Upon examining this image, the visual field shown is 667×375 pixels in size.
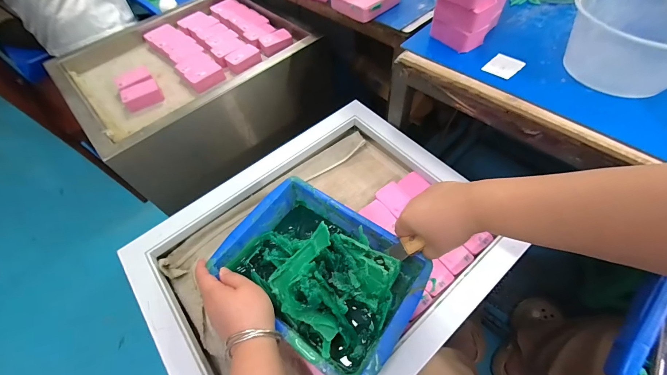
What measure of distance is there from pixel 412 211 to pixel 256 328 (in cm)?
21.1

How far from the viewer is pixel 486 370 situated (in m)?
0.81

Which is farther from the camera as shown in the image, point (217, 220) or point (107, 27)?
point (107, 27)

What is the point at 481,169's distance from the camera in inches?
46.02

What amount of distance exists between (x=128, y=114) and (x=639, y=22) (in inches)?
33.74

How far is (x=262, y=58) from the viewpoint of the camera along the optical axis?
0.68 m

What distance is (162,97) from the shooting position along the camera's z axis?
2.034 feet

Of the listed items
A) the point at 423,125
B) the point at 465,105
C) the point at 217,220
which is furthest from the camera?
the point at 423,125

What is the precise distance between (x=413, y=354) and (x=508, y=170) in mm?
968

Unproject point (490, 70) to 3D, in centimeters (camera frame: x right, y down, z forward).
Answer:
(21.7, -16.3, 39.9)

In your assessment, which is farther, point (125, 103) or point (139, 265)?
point (125, 103)

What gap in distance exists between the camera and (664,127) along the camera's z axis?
0.34m

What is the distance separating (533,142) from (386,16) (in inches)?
12.99

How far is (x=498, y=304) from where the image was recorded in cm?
95.0

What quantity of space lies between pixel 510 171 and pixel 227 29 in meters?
1.06

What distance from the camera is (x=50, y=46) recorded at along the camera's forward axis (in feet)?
2.79

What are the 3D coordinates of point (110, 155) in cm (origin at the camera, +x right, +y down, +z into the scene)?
(-37.4, -5.4, 48.3)

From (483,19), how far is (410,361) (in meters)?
0.46

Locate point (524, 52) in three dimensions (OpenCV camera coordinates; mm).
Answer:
(278, -196, 419)

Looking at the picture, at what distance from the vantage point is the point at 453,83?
1.324 feet

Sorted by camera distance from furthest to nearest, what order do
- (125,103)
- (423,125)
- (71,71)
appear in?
(423,125) → (71,71) → (125,103)

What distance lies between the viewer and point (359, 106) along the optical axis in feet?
1.94
